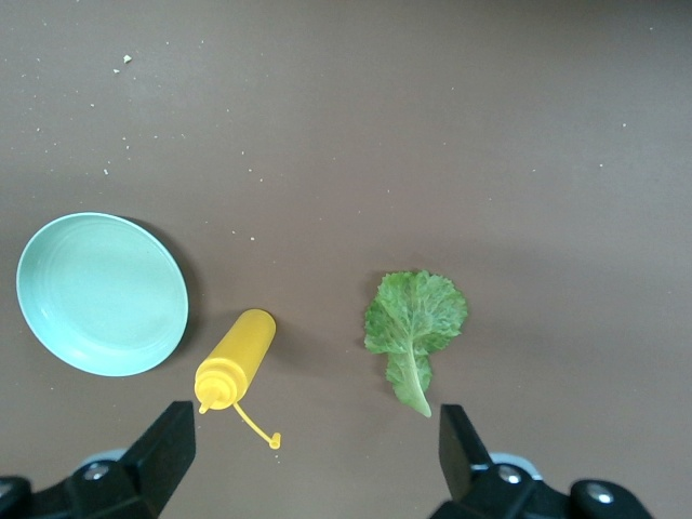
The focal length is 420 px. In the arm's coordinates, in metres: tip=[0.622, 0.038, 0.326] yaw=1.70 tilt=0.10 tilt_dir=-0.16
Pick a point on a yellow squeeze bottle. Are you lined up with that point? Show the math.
Yellow squeeze bottle: at (224, 375)
Going straight down, the gripper lands at: (344, 253)
Gap right in the image ≈ -0.097 m
Gap up in the image ≈ -0.073 m
Image right, in the arm's axes = (cos(yaw), sin(yaw)) = (cos(1.70), sin(1.70)) = (-0.129, 0.992)
Image up, in the arm's axes = (-sin(yaw), cos(yaw)) = (-0.992, -0.129)
Move = gap right × image right + gap up × image up = -0.097 × (-0.129, 0.992) + (-0.073) × (-0.992, -0.129) = (0.085, -0.087) m
Target = tip + move = (0.622, 0.038) + (0.085, -0.087) = (0.707, -0.049) m
Distance to move = √(0.085² + (-0.087)²) = 0.122 m
Lined up (within 0.02 m)? 0.122 ≥ 0.02, so no
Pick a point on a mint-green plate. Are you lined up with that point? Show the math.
Mint-green plate: at (102, 292)
Going straight down, the gripper lands at: (344, 253)
Gap right in the image ≈ -0.290 m
Gap up in the image ≈ -0.045 m
Image right, in the arm's axes = (cos(yaw), sin(yaw)) = (cos(1.70), sin(1.70)) = (-0.129, 0.992)
Image up, in the arm's axes = (-sin(yaw), cos(yaw)) = (-0.992, -0.129)
Move = gap right × image right + gap up × image up = -0.290 × (-0.129, 0.992) + (-0.045) × (-0.992, -0.129) = (0.082, -0.282) m
Target = tip + move = (0.622, 0.038) + (0.082, -0.282) = (0.704, -0.244) m
Distance to move = √(0.082² + (-0.282)²) = 0.294 m
Lined up (within 0.02 m)? 0.294 ≥ 0.02, so no
